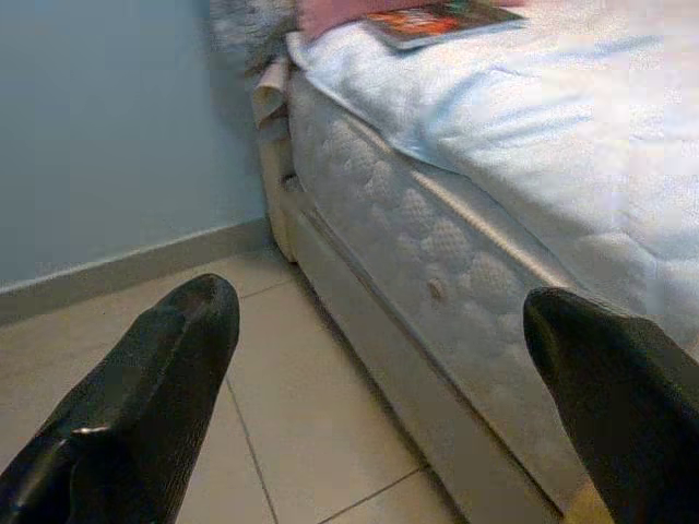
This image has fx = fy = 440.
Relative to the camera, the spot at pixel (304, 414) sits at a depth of 813 mm.
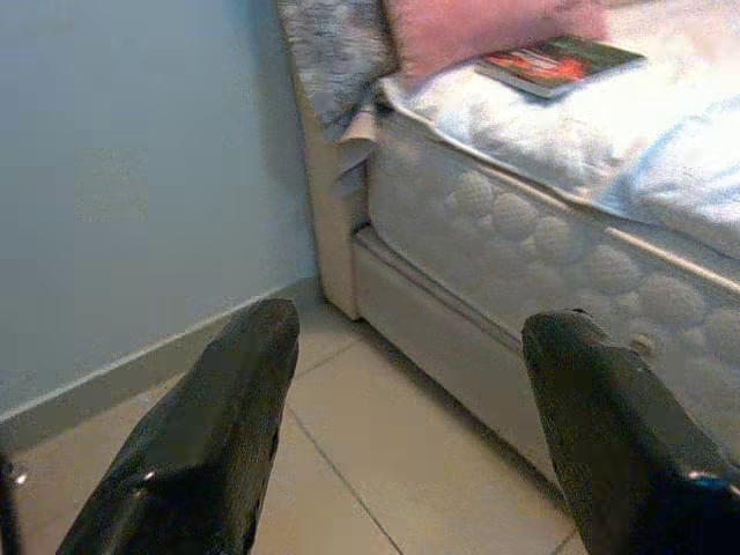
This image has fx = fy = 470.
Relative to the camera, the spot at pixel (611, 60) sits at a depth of 659 mm.
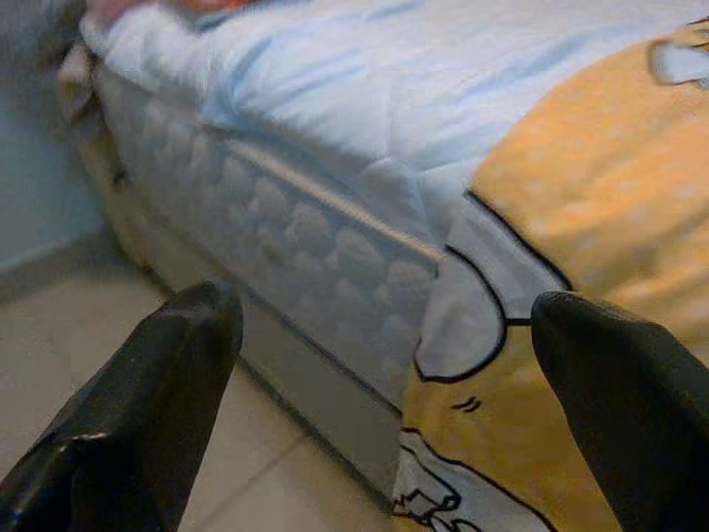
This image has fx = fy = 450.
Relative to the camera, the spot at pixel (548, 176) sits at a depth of 317 mm.
